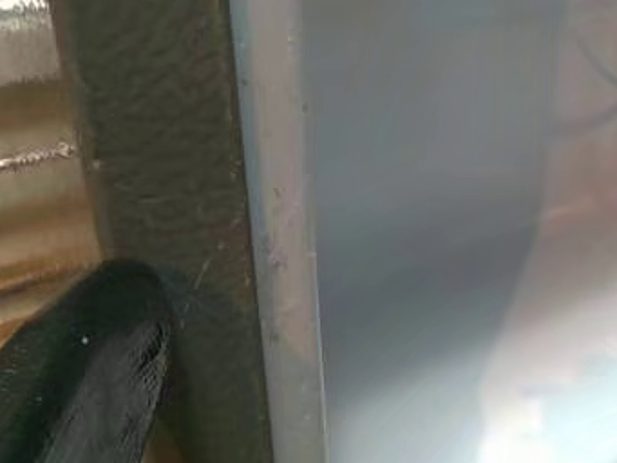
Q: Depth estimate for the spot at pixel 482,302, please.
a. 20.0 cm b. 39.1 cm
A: b. 39.1 cm
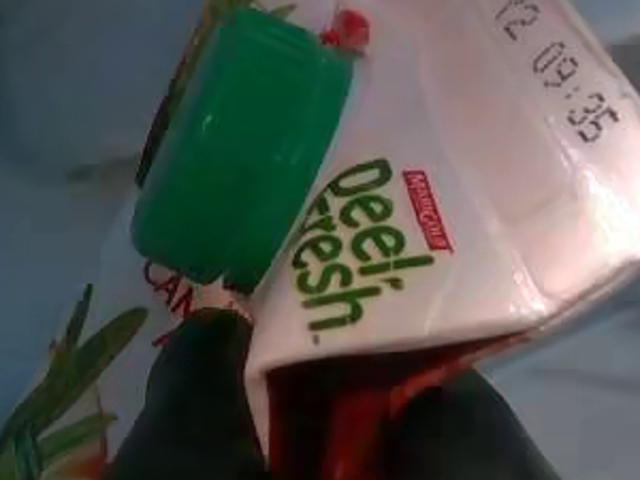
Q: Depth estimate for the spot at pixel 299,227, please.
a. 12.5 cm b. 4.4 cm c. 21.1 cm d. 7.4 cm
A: d. 7.4 cm
